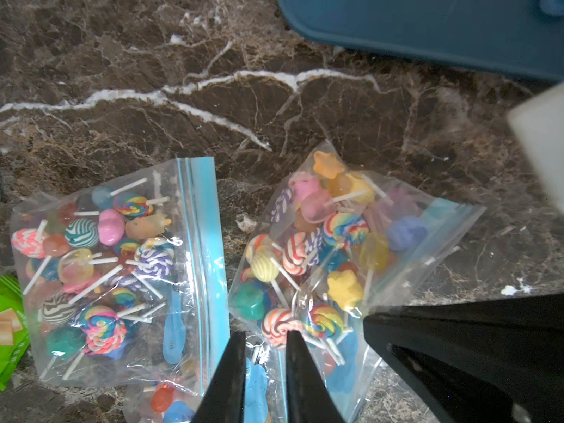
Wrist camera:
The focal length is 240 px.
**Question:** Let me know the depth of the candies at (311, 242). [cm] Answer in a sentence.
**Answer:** The depth of the candies at (311, 242) is 15.8 cm.

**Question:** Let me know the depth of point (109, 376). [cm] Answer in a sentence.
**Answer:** The z-distance from the camera to point (109, 376) is 15.7 cm.

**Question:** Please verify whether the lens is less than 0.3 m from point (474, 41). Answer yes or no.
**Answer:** yes

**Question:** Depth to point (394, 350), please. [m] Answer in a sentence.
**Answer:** The depth of point (394, 350) is 0.124 m.

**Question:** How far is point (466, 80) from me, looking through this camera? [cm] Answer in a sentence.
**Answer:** Point (466, 80) sits 17.2 cm from the camera.

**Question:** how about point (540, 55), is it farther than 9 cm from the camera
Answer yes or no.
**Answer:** yes

